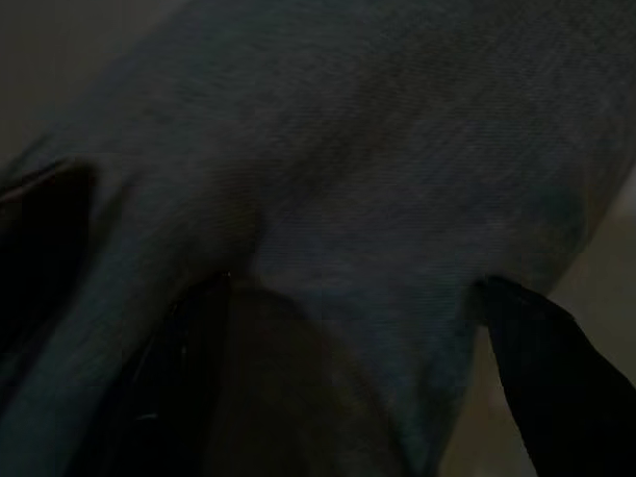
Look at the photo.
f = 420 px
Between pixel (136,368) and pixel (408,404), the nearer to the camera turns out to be pixel (136,368).
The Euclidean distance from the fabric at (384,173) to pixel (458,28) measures 0.037 meters.
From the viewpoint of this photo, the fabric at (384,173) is 0.104 meters away.
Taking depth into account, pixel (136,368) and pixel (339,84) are 0.072 meters apart.
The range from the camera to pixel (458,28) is 0.096 meters.
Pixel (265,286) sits 0.108 meters from the camera.
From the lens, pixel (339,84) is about 0.096 meters away.
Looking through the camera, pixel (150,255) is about 0.093 meters away.
